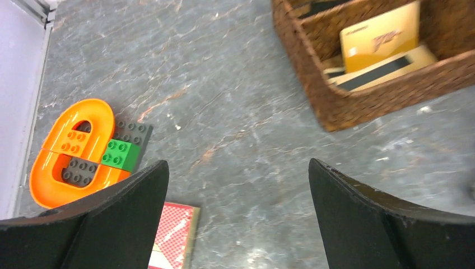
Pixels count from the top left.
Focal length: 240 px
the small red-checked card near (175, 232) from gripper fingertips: 5.6 inches
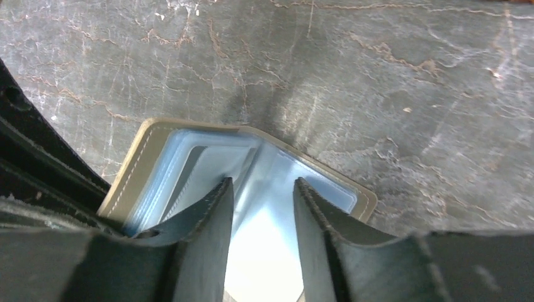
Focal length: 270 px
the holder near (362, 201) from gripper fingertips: 2.2 inches
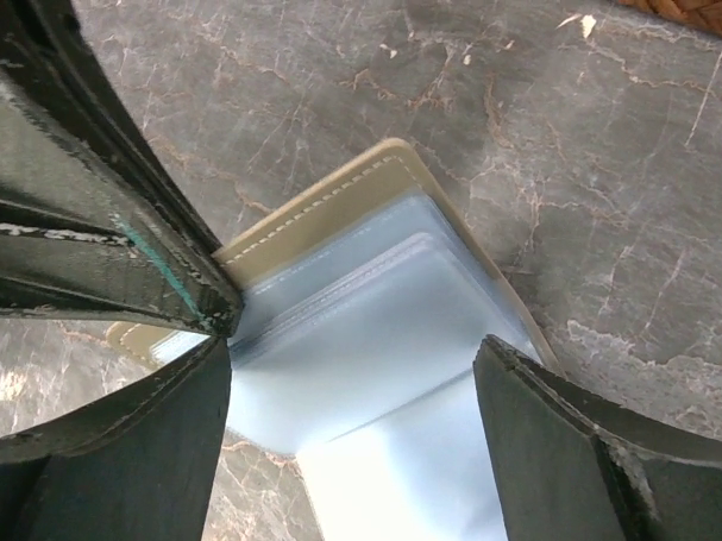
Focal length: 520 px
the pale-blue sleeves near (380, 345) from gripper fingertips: 0.3 inches
